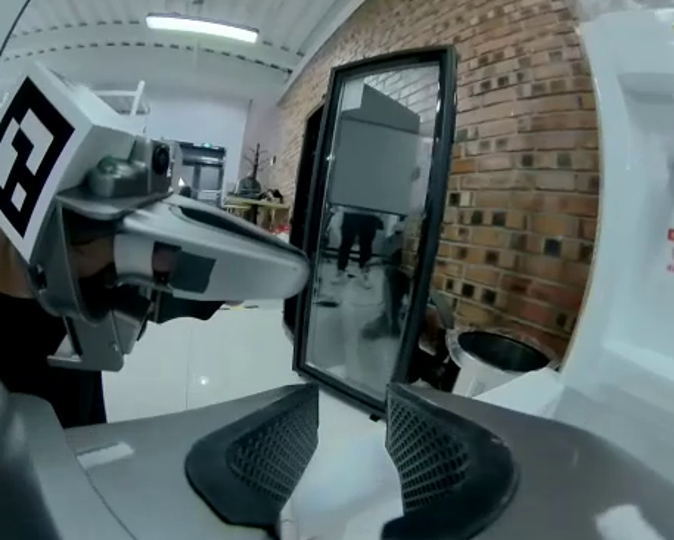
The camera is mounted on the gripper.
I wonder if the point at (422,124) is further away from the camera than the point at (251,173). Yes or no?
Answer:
no
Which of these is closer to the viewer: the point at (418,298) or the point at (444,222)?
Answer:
the point at (418,298)
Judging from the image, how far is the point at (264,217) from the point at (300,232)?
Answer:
197.6 cm
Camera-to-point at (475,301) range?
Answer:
63.2 cm
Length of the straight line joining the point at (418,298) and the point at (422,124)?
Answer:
42.4 cm
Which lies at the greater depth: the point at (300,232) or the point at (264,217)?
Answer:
the point at (264,217)
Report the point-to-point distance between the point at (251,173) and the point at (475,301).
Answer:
372.6 cm
